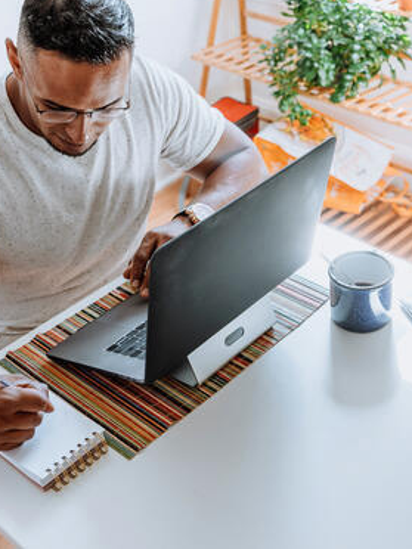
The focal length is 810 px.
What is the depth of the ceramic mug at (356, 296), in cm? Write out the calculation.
Edge pixels: (360, 250), (360, 332)
True size ≈ 13.5 cm
Apparent size = 332 - 250 = 82 px
Distance from the camera = focal length * true size / apparent size = 810 * 13.5 / 82 = 133.4 cm
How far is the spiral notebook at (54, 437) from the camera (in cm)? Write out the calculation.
Edge pixels: (84, 415), (29, 480)
True size ≈ 11.9 cm
Apparent size = sqrt((84 - 29)^2 + (480 - 415)^2) = 85 px
Distance from the camera = focal length * true size / apparent size = 810 * 11.9 / 85 = 113.4 cm
